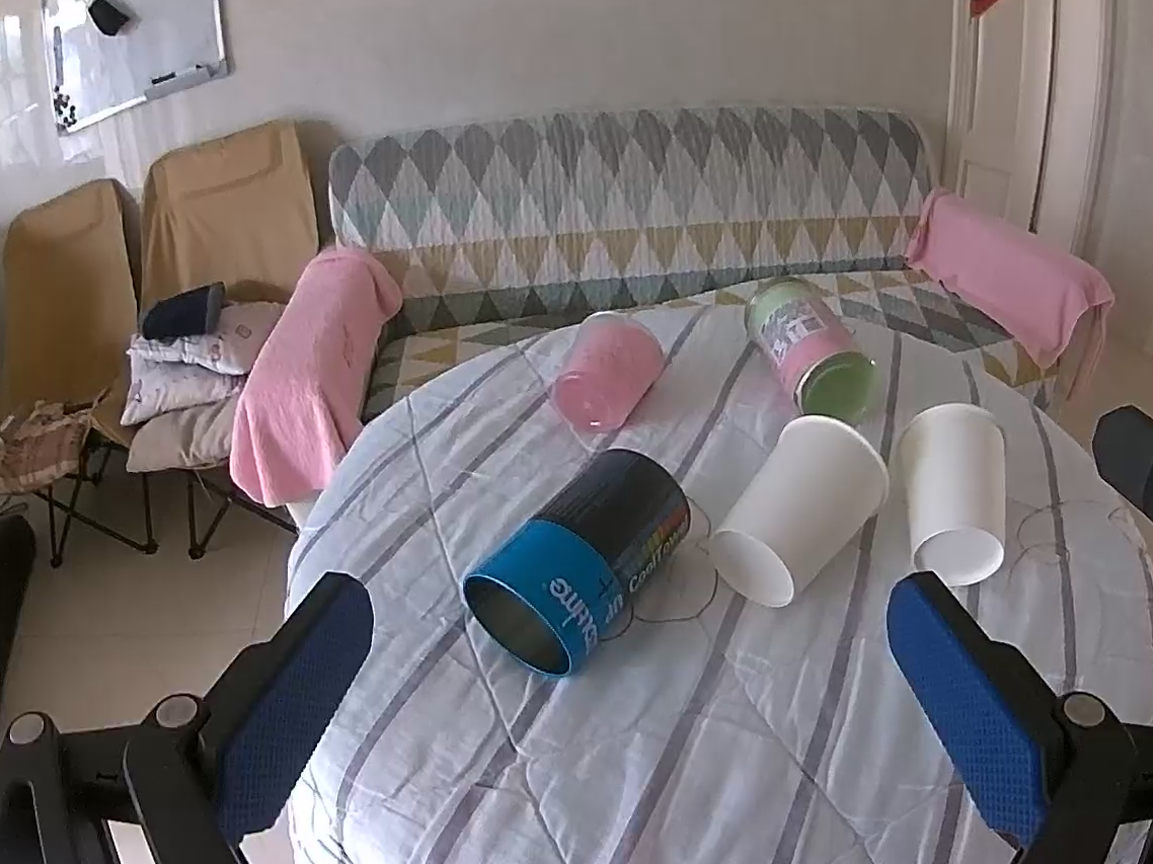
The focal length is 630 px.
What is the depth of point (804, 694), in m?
0.258
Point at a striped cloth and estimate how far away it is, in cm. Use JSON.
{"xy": [726, 835], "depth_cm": 20.2}
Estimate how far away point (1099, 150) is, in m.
1.873
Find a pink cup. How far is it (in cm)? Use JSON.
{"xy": [614, 359], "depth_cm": 43.2}
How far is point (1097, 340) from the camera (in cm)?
116.6
